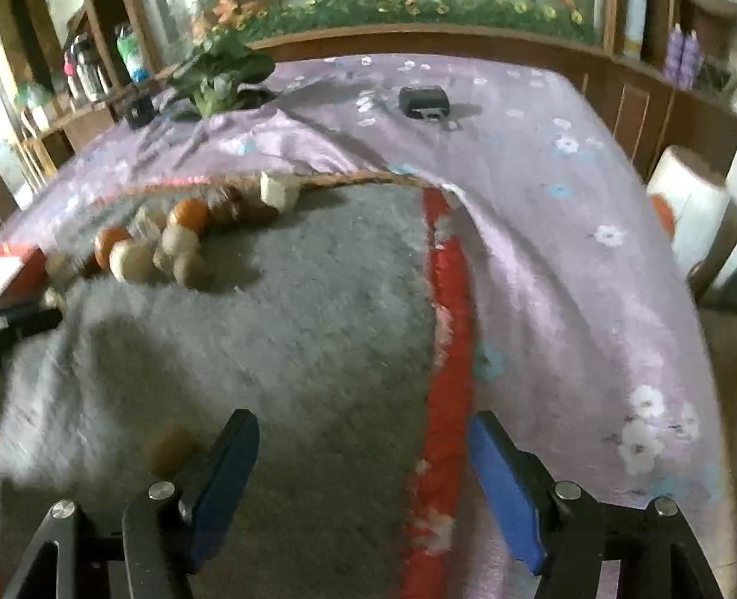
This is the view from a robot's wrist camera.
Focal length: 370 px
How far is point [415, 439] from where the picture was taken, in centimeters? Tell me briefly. Seen from the camera, point [415, 439] lies at a depth of 14.1 centimeters.
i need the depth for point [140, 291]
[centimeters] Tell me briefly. In this image, the depth of point [140, 291] is roughly 22.0 centimeters.
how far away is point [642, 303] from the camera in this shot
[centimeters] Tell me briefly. The camera is separated from point [642, 303] by 17.2 centimeters.
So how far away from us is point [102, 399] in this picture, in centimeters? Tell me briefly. Seen from the camera, point [102, 399] lies at a depth of 16.4 centimeters.
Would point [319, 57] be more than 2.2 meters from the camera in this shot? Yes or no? No.
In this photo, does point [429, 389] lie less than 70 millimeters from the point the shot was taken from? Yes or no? No.
